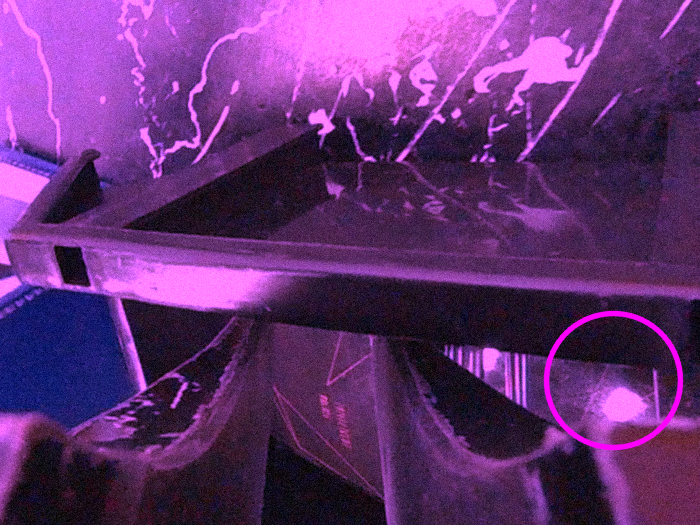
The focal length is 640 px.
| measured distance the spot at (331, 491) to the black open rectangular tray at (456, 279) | 126 mm |
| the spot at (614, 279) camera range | 68 mm |
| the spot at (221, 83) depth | 167 mm |
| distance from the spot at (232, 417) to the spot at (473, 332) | 34 mm |
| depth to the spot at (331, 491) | 182 mm |
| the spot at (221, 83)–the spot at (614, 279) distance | 128 mm |
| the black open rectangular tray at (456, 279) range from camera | 74 mm |
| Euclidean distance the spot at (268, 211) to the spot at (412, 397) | 51 mm |
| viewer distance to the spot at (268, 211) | 124 mm |
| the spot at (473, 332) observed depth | 76 mm |
